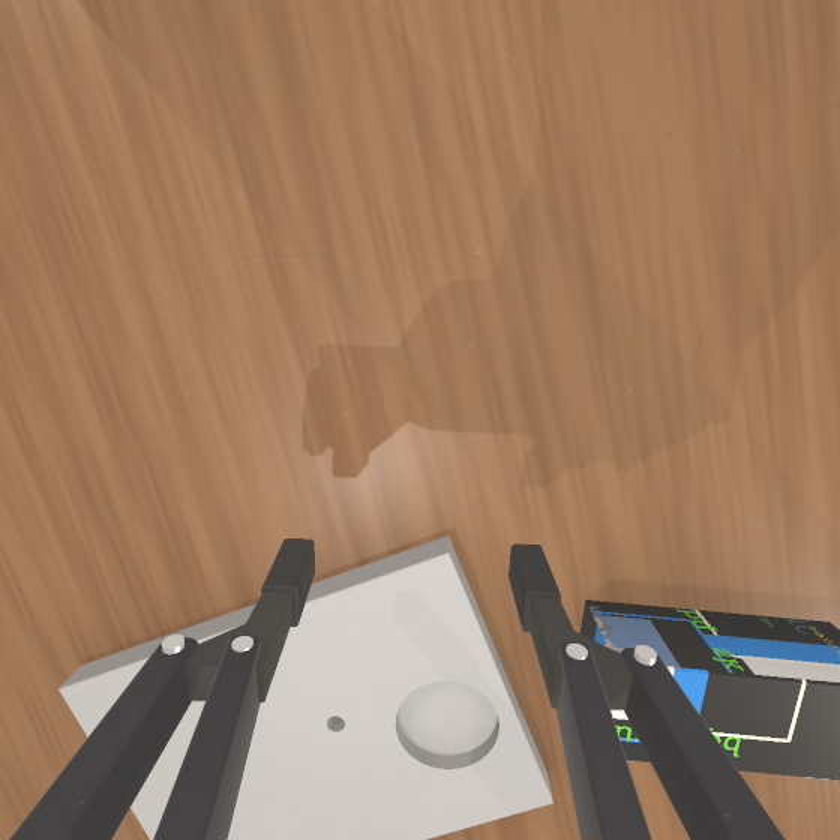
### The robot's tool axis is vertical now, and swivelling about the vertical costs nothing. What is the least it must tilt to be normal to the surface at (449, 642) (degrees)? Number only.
0

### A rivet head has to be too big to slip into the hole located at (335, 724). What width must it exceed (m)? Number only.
0.007

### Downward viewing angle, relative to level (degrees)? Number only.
77

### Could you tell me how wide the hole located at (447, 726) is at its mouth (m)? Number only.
0.042

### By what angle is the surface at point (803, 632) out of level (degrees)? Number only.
90

